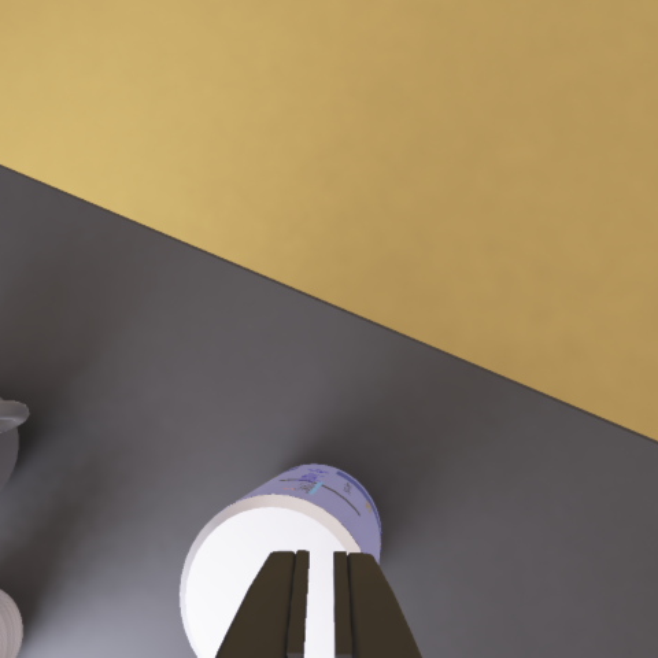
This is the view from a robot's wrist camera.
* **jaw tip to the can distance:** 11 cm.
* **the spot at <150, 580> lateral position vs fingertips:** 10 cm left.
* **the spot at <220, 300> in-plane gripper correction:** 7 cm left; 2 cm up.
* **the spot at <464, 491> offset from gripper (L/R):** 8 cm right.
